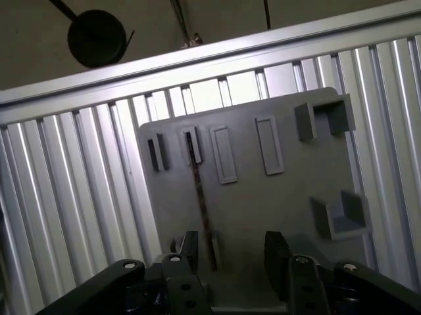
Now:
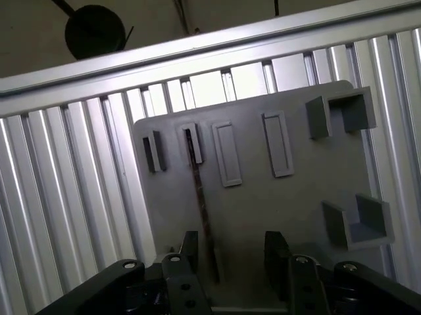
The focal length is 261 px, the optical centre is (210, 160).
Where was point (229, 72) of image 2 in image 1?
[225, 80]
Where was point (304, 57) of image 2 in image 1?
[293, 66]
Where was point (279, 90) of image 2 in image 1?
[270, 96]
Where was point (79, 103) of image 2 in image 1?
[89, 109]
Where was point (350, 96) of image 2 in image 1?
[332, 102]
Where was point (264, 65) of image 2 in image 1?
[257, 73]
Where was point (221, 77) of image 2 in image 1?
[218, 84]
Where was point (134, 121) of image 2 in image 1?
[139, 125]
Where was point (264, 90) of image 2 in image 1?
[257, 96]
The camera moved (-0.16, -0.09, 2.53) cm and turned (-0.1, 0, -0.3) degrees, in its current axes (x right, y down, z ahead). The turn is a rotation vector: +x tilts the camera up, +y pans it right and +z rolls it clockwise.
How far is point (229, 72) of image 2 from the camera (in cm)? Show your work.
Match in image 1: (225, 80)
Lens distortion: small
Corrected for the turn = (225, 80) rotated by (0.1, 0, 0.3) degrees = (225, 80)
Parallax in y = 80 − 72 = 8 px, too small to triangulate
Estimated depth ≈ 24.7 cm
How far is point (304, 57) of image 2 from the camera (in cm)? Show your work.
Match in image 1: (293, 66)
Lens distortion: small
Corrected for the turn = (293, 66) rotated by (0.1, 0, 0.3) degrees = (294, 66)
Parallax in x = 294 − 304 = -10 px
Pixels from centre = 294 − 210 = 84 px
Depth = (focal length × move right − pixels from centre × move ahead) ÷ parallax = (261 × (-0.16) − 84 × 2.53) ÷ (-10) = (-41.76 − 212.52) ÷ (-10) = -254.28 ÷ (-10) = 25.4 cm
